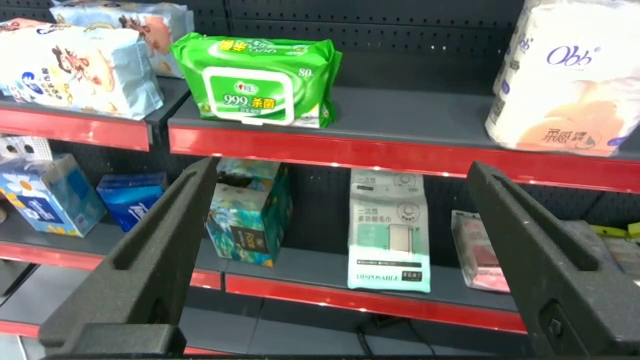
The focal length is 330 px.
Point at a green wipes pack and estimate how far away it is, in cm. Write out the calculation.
Location: (258, 79)
Opposite edges: (185, 76), (331, 84)
Apparent size = √((331 - 185)² + (84 - 76)²) = 146 px
Physical size ≈ 18.1 cm
Depth = focal length · physical size / apparent size = 330 · 18.1 / 146 = 40.9 cm
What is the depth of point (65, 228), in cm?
74.8
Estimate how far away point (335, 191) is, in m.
0.838
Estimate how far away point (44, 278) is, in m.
1.082
